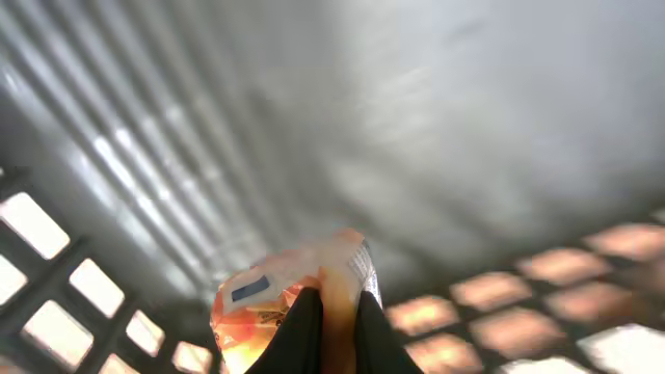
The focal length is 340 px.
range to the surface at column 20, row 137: 12.9 cm
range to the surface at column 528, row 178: 17.1 cm
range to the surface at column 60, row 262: 13.0 cm
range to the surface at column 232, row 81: 13.8 cm
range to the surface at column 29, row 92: 12.7 cm
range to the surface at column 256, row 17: 12.8 cm
